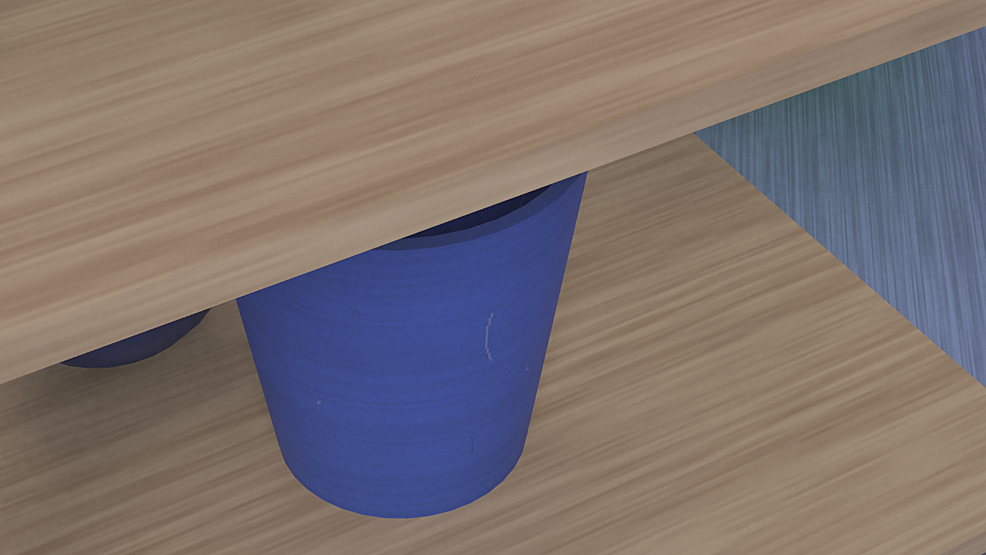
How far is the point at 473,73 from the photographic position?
0.26 meters

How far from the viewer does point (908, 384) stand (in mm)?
409

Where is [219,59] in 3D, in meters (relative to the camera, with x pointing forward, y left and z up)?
(0.266, 0.037, 0.029)

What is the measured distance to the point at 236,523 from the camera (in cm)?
37.7

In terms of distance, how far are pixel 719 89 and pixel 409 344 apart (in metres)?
0.10

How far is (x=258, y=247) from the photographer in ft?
0.77

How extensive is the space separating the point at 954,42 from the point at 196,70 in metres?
0.30

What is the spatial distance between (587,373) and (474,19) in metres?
0.15

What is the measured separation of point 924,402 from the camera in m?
0.40

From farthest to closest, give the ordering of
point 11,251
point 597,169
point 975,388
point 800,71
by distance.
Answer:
point 597,169 > point 975,388 > point 800,71 > point 11,251

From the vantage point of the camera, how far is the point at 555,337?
1.374 ft

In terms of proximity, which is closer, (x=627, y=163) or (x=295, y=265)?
(x=295, y=265)

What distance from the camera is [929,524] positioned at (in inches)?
14.90

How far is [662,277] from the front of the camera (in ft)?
1.43

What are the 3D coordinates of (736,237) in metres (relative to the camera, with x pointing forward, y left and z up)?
(0.446, -0.055, 0.009)

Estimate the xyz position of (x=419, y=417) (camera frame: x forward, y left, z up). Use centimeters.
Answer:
(35.5, 1.3, -2.5)

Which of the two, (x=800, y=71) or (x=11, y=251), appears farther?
(x=800, y=71)

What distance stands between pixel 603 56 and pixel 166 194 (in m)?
0.06

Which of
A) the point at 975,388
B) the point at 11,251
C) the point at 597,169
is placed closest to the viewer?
the point at 11,251

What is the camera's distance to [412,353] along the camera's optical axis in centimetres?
34.2

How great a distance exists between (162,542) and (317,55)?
0.455ft

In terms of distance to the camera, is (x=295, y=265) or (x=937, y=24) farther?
(x=937, y=24)

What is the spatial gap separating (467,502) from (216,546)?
4.9cm
